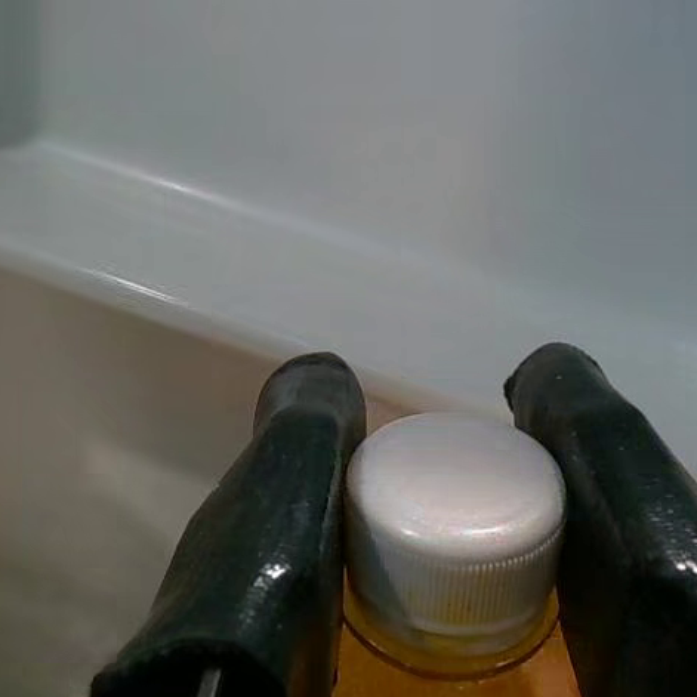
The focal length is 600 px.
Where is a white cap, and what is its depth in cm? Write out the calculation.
Location: (455, 499)
Edge pixels: (455, 415), (455, 656)
Apparent size = 656 - 415 = 241 px
Actual size ~ 2.9 cm
Distance = focal length * actual size / apparent size = 600 * 2.9 / 241 = 7.2 cm
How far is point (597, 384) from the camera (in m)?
0.083
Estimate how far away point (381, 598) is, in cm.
6.9
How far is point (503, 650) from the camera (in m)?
0.069
